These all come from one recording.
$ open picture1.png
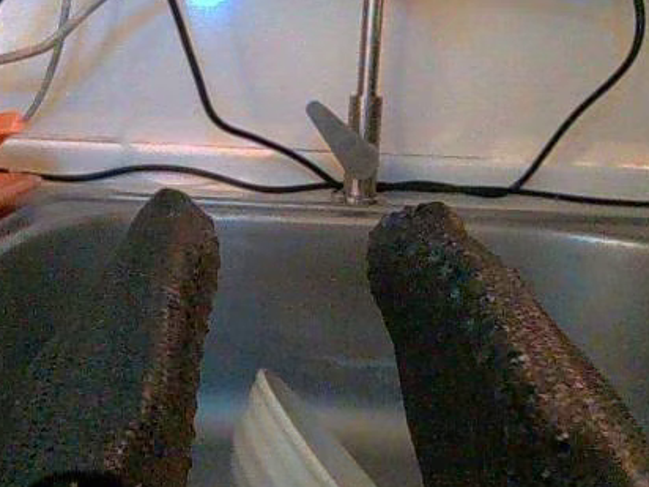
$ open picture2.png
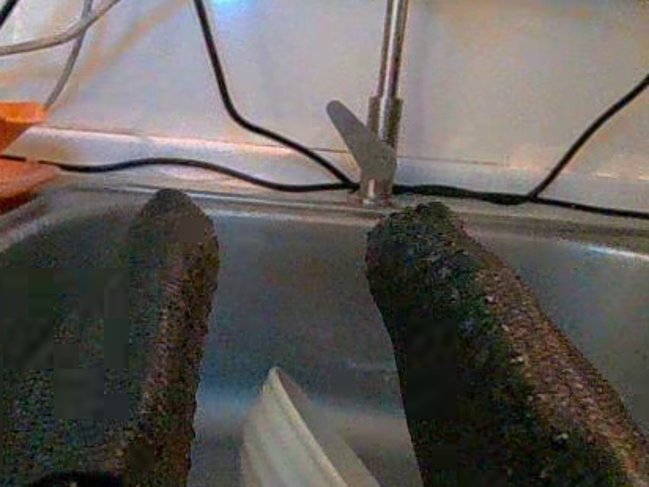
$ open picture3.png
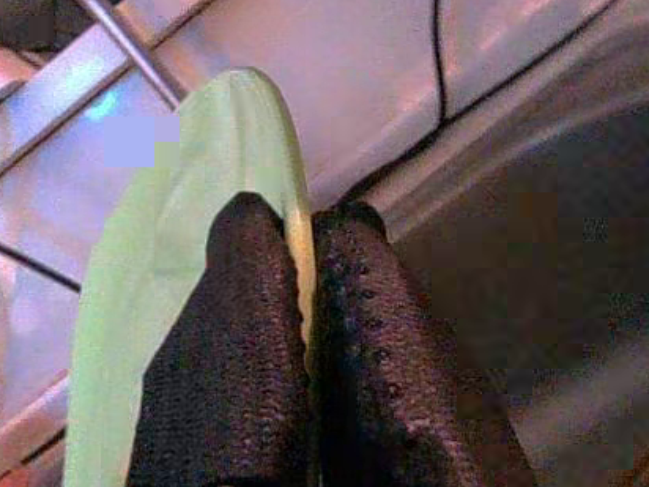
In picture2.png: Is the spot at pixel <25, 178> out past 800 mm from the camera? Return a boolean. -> false
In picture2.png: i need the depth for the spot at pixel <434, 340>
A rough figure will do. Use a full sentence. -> The spot at pixel <434, 340> appears at a camera distance of 83 mm.
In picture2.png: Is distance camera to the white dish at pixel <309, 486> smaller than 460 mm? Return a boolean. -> true
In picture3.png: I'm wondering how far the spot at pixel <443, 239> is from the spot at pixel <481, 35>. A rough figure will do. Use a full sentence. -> The distance of the spot at pixel <481, 35> from the spot at pixel <443, 239> is about 186 mm.
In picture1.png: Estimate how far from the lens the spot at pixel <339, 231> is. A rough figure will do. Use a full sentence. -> In camera coordinates, the spot at pixel <339, 231> has a depth of 494 mm.
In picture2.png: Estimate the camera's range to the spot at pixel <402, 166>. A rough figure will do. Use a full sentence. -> The camera is separated from the spot at pixel <402, 166> by 581 mm.
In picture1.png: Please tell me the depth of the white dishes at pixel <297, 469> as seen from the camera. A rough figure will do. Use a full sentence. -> The distance between the lens and the white dishes at pixel <297, 469> is 291 mm.
